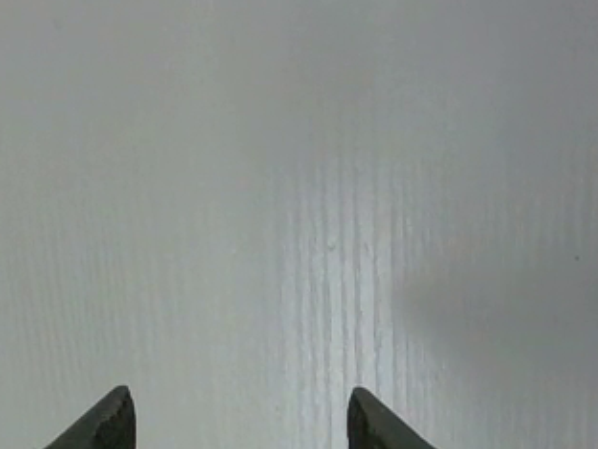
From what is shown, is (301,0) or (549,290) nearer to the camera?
(549,290)

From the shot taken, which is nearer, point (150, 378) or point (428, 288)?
point (428, 288)

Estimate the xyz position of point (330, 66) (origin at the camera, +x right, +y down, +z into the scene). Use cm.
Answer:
(0.8, -4.2, 20.8)

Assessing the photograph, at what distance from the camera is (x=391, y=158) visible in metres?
0.203

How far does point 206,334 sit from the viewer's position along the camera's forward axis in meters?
0.229

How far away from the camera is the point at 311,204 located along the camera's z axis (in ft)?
0.697

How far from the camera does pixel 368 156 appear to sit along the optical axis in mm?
205

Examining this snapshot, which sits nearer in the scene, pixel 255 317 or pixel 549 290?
pixel 549 290

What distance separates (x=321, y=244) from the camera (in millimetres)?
212

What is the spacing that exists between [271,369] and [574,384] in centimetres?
8.4

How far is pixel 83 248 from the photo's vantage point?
247 millimetres

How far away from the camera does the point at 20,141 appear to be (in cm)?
25.6

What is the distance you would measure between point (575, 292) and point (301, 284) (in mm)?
73

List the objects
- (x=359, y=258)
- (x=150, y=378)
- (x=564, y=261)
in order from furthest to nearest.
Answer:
(x=150, y=378)
(x=359, y=258)
(x=564, y=261)

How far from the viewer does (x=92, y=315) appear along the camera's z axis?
247 mm

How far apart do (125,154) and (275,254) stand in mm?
60

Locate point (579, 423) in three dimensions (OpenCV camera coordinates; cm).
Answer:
(6.9, 4.9, 18.6)

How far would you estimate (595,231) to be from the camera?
18.3 cm

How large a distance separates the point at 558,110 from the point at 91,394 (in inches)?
6.70

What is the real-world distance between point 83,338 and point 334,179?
105mm

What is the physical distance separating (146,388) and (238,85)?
101 millimetres

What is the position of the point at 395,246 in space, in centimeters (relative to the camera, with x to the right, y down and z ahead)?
(2.6, 0.6, 20.3)

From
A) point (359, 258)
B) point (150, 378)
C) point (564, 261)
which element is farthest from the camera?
point (150, 378)
